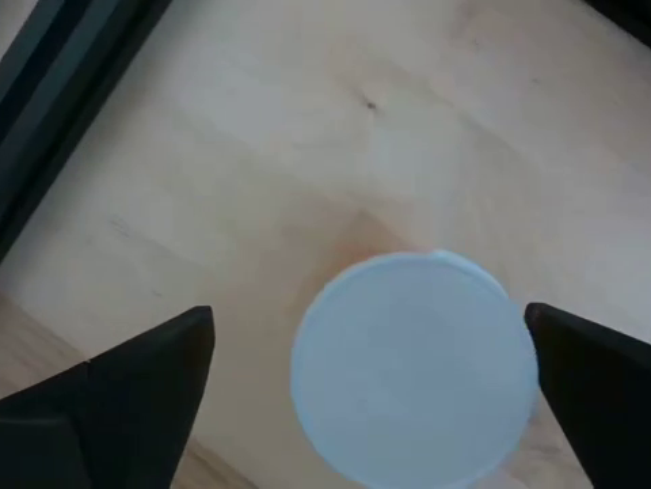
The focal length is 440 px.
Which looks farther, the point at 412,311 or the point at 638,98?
the point at 638,98

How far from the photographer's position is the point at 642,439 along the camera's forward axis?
70 millimetres

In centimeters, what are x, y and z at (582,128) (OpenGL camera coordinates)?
(8.5, 3.9, -14.5)

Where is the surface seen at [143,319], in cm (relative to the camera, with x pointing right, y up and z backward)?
(-6.4, -2.6, -15.3)

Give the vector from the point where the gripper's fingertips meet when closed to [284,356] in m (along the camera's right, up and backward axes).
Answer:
(-0.025, -0.018, -0.042)

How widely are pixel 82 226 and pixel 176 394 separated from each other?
94mm

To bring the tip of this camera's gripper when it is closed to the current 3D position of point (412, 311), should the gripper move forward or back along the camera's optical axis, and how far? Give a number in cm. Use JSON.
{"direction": "back", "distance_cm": 3.2}

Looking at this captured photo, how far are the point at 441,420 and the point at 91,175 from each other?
0.450ft

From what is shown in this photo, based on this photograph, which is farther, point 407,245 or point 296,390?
point 407,245

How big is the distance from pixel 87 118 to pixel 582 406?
161mm

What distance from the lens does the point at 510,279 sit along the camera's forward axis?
14.7cm

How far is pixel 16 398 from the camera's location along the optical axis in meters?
0.062

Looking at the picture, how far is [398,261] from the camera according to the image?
0.253 feet

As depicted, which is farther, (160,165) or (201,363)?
(160,165)

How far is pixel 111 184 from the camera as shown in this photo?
0.152m

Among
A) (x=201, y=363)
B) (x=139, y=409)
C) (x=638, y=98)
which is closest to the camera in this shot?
(x=139, y=409)

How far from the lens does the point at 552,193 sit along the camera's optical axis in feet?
0.478

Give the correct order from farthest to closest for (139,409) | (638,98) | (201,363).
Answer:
(638,98) → (201,363) → (139,409)

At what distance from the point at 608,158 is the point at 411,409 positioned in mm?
118

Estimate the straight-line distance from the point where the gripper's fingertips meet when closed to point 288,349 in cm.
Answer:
5.1

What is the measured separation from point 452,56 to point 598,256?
0.083 metres

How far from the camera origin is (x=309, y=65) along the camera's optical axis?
0.485 ft

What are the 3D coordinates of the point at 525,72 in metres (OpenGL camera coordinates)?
(0.066, 0.057, -0.145)

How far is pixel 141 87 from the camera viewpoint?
0.150 m

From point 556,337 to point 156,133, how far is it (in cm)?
13.5

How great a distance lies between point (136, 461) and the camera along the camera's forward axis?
73 millimetres

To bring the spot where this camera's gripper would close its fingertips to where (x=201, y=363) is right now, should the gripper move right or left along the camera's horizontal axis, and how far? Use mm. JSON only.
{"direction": "left", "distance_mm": 38}
